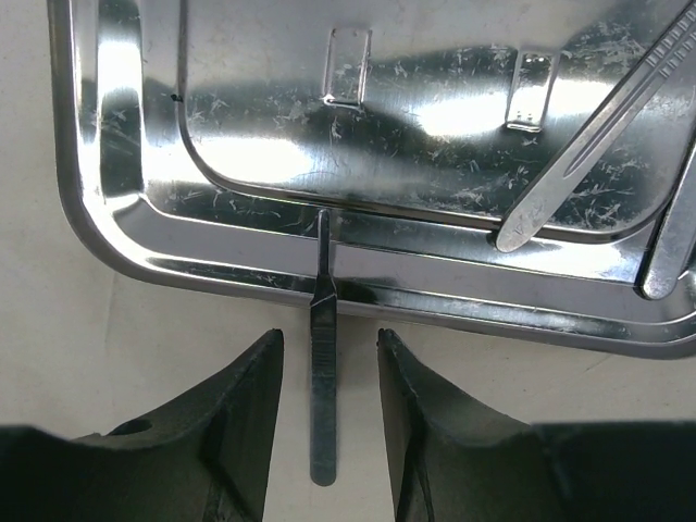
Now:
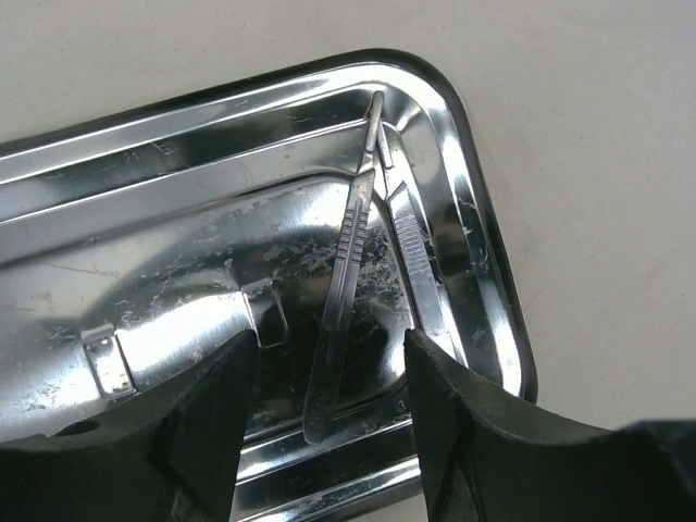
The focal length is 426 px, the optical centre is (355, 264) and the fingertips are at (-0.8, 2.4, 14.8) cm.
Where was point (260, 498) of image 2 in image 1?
[424, 277]
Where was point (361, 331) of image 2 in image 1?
[615, 159]
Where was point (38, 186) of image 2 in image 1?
out of view
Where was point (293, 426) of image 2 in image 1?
[488, 223]
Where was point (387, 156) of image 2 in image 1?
out of view
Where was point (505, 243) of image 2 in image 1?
out of view
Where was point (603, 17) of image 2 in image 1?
out of view
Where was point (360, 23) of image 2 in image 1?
out of view
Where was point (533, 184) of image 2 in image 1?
out of view
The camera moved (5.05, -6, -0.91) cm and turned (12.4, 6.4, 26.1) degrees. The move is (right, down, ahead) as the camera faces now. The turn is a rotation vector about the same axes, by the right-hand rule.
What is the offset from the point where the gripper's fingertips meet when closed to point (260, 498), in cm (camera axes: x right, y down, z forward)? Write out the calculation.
In image 1: (424, 277)
Lens distortion: small
With the camera's turn undone = (424, 277) rotated by (-12.4, -6.4, -26.1) degrees = (398, 346)
Parallax in y = 346 - 498 = -152 px
Pixels from centre = 346 - 264 = 82 px
Depth = (focal length * move down - pixels from centre * move ahead) / parallax = (426 * (-6) - 82 * (-0.91)) / (-152) = (-2556 - (-74.62)) / (-152) = -2481.38 / (-152) = 16.3 cm
Right of the camera = (x - centre x) * depth / focal length = (260 - 355) * 16.3 / 426 = -3.6 cm
Down from the camera = (y - centre y) * depth / focal length = (498 - 264) * 16.3 / 426 = 9.0 cm
From the fingertips = (right, down, depth) - fingertips = (-3.6, 9.0, 16.3) - (-0.8, 2.4, 14.8) = (-2.8, 6.6, 1.5) cm
Is that point where the fingertips would close? no
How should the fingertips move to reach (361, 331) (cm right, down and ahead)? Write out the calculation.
In image 1: (615, 159)
Lens distortion: small
With the camera's turn undone = (615, 159) rotated by (-12.4, -6.4, -26.1) degrees = (499, 171)
Parallax in y = 171 - 331 = -160 px
Pixels from centre = 171 - 264 = -93 px
Depth = (focal length * move down - pixels from centre * move ahead) / parallax = (426 * (-6) - (-93) * (-0.91)) / (-160) = (-2556 - 84.63) / (-160) = -2640.63 / (-160) = 16.5 cm
Right of the camera = (x - centre x) * depth / focal length = (361 - 355) * 16.5 / 426 = 0.2 cm
Down from the camera = (y - centre y) * depth / focal length = (331 - 264) * 16.5 / 426 = 2.6 cm
From the fingertips = (right, down, depth) - fingertips = (0.2, 2.6, 16.5) - (-0.8, 2.4, 14.8) = (1.0, 0.2, 1.7) cm
Is that point where the fingertips would close? maybe
